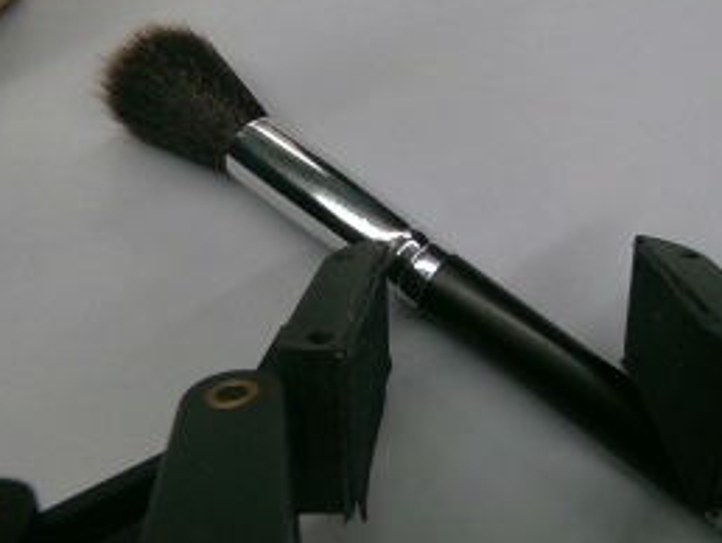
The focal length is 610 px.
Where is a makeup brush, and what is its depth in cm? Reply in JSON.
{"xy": [183, 102], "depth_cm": 11.3}
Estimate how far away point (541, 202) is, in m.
0.12
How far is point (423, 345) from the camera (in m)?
0.11
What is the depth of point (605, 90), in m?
0.14
